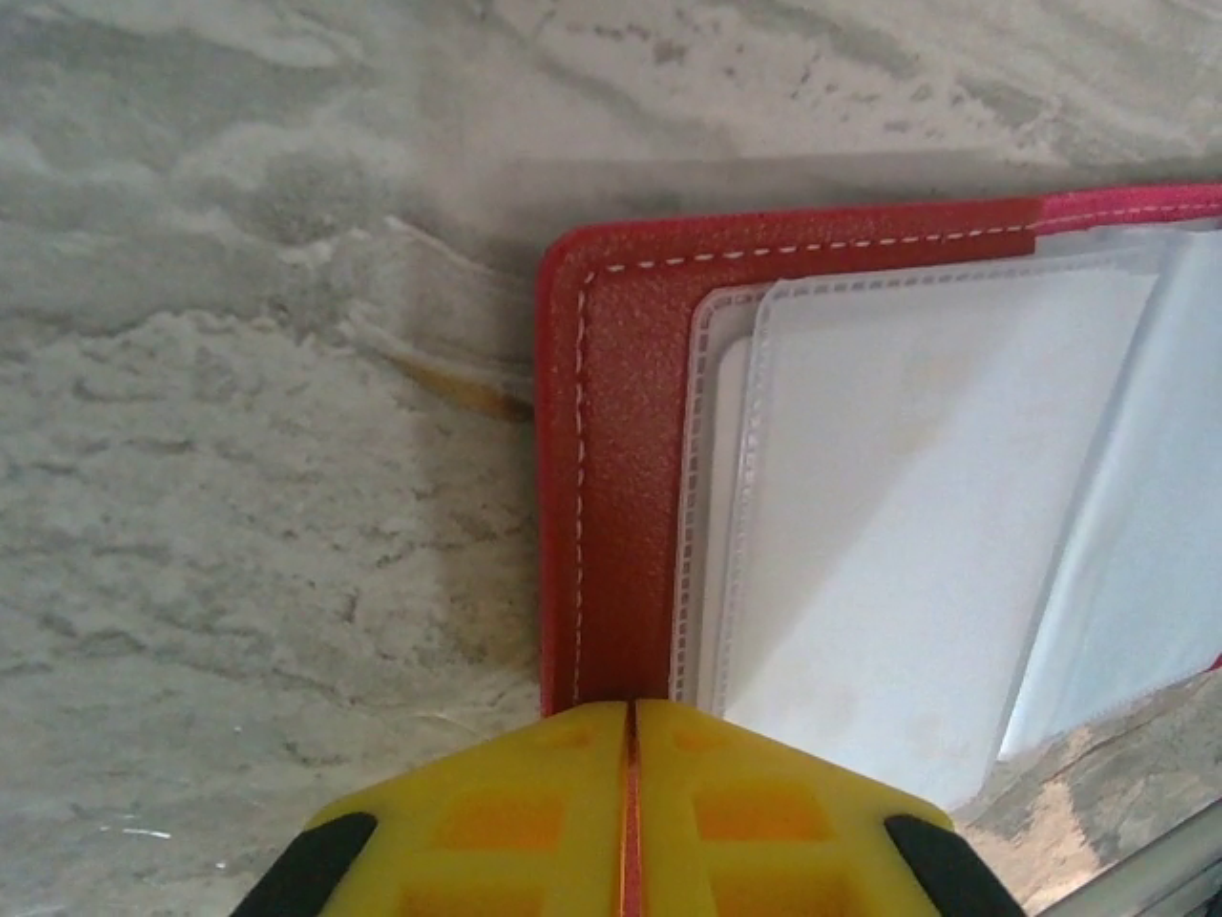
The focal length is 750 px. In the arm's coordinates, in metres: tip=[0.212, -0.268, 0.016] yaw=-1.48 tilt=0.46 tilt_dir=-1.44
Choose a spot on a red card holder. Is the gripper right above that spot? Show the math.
Red card holder: at (621, 285)
Where the gripper would land: (615, 718)
Offset right in the image ≈ -0.002 m
Offset up in the image ≈ 0.057 m
Image right, in the arm's axes = (cos(yaw), sin(yaw)) = (cos(-1.48), sin(-1.48)) = (0.091, -0.996)
Image up, in the arm's axes = (-sin(yaw), cos(yaw)) = (0.996, 0.091)
Move = offset right * image right + offset up * image up = -0.002 * (0.091, -0.996) + 0.057 * (0.996, 0.091) = (0.057, 0.007) m
Goal = tip + move = (0.212, -0.268) + (0.057, 0.007) = (0.269, -0.261) m
Length of the move = sqrt(0.057^2 + 0.007^2) = 0.057 m
Lined up (within 0.02 m)? 0.057 >= 0.02, so no
